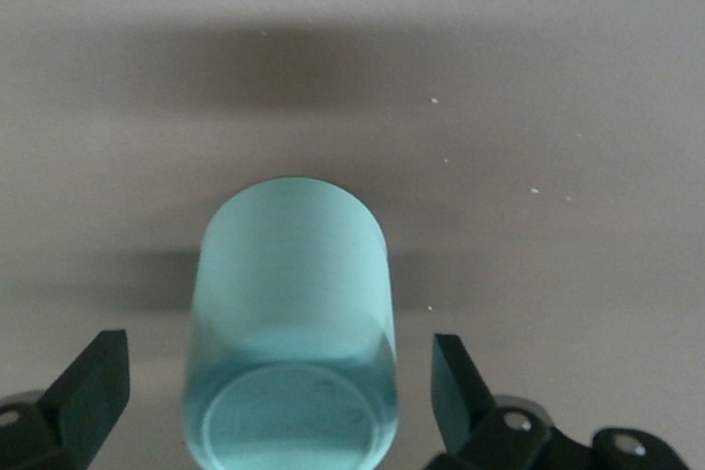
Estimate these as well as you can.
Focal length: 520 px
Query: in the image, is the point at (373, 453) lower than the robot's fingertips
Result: Yes.
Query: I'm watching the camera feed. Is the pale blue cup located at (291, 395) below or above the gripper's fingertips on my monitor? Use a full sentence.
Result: In the frame, the pale blue cup located at (291, 395) is below the gripper's fingertips.
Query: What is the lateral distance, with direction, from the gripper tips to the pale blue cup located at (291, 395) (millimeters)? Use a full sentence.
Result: To line the gripper up with the pale blue cup, it needs to move 4 millimetres right.
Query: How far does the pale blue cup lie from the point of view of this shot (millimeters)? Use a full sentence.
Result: The distance between the camera and the pale blue cup comes out to 121 millimetres.
